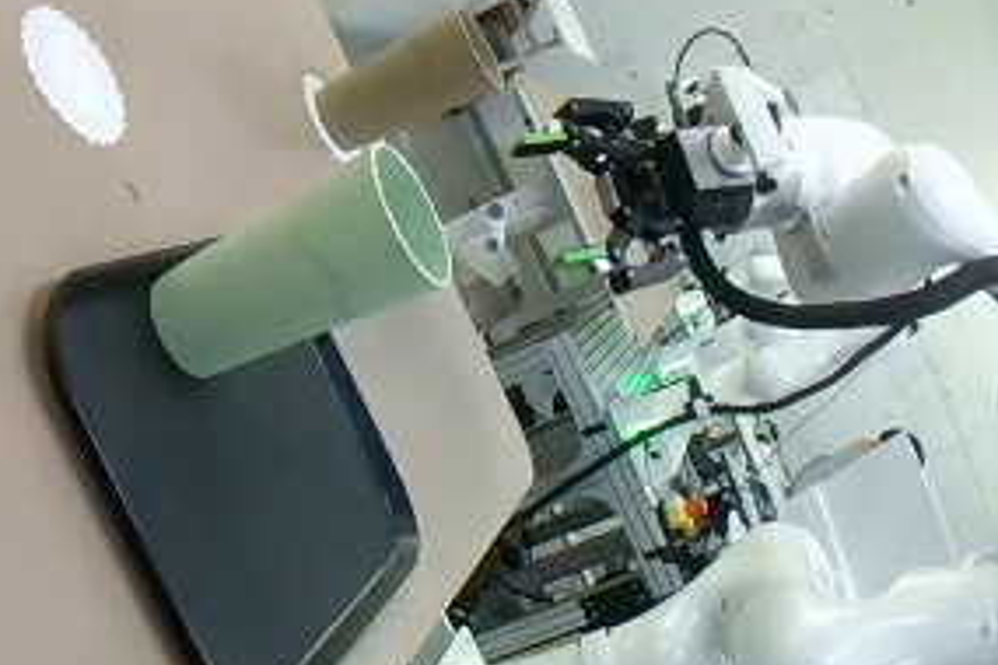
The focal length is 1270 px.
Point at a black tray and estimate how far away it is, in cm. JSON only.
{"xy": [250, 484], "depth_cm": 73.9}
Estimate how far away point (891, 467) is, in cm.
269.1
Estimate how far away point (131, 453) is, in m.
0.64
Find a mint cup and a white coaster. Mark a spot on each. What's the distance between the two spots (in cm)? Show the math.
Mint cup: at (358, 246), depth ≈ 64.5 cm
White coaster: at (71, 71), depth ≈ 72.7 cm
Offset in the image plane ≈ 22.0 cm
Depth offset = 72.7 − 64.5 = 8.2 cm
Total distance = √(offset in the image plane² + depth offset²) = √(22.0² + 8.2²) = 23.5 cm
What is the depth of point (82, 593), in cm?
55.9
